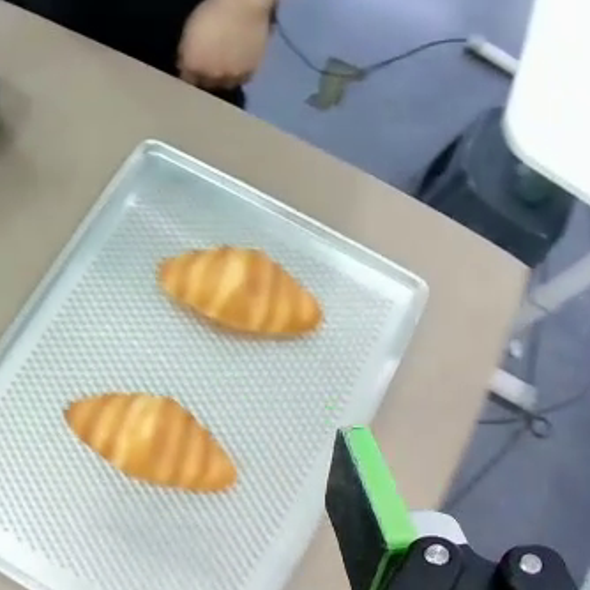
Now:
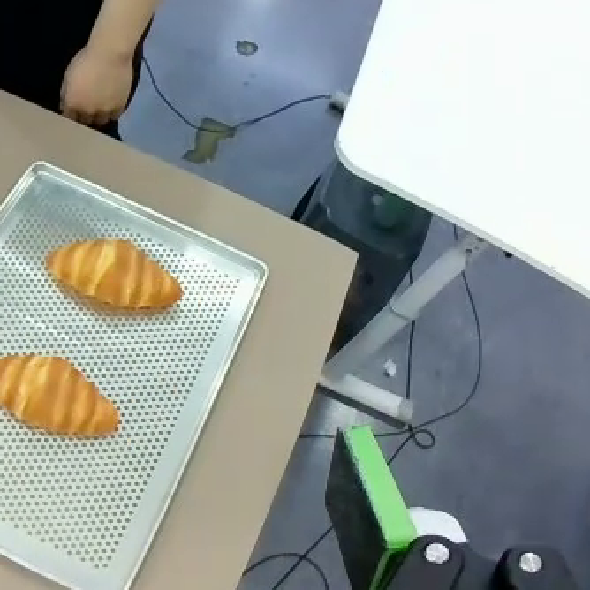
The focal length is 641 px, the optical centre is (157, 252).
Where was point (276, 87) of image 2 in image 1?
[408, 26]
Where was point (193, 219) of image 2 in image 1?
[339, 221]
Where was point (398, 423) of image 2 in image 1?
[517, 409]
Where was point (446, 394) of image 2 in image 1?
[569, 380]
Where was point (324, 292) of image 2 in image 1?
[487, 316]
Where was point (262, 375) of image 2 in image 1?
[410, 421]
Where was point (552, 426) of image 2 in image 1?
out of view
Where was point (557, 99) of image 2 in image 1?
out of view
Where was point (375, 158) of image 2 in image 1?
[547, 145]
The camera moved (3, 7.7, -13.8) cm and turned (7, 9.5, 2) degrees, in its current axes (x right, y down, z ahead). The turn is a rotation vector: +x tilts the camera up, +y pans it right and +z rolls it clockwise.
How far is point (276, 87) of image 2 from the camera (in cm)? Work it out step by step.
In image 1: (408, 26)
Lens distortion: too large to triangulate
Estimated depth ≈ 214.0 cm
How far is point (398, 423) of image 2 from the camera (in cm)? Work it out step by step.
In image 1: (517, 409)
Lens distortion: too large to triangulate
Estimated depth ≈ 159.3 cm
